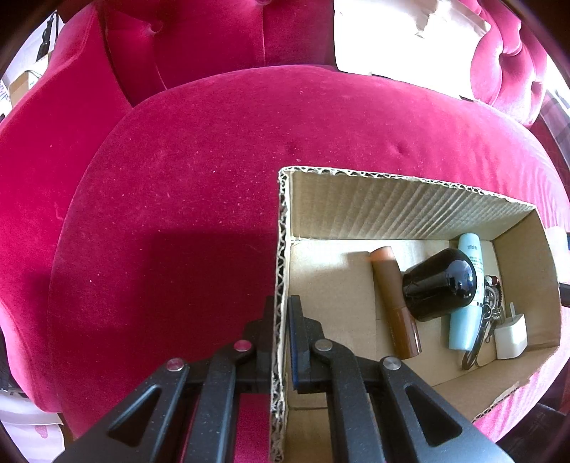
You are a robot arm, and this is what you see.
distance from the blue tube located at (x=465, y=320) to the brown tube located at (x=395, y=302)? Reply in plain English.

Just about 6.1 cm.

What's the depth of the brown tube located at (x=395, y=302) in this frame? Reply in plain English.

It's roughly 12.2 cm from the lens.

Could you tell me how far apart the black jar located at (x=440, y=283) and the box located at (x=402, y=210) really are? Reply in plain English.

About 4.7 cm, straight-line.

What distance separates the red seat located at (x=171, y=220) from the camera? Reply in plain English.

Roughly 16.1 cm from the viewpoint.

The black jar located at (x=440, y=283) — depth? Reply in plain English.

It's about 9.9 cm away.

Can you tell how far the blue tube located at (x=465, y=320) is from the camera? Reply in plain English.

About 10.7 cm.

how far is it the red seat located at (x=171, y=220) to point (x=407, y=173)
Reply in plain English.

The distance is about 20.7 cm.

Could you work out the distance between point (x=159, y=352) and point (x=136, y=186)? Reply in plain English.

Roughly 15.7 cm.

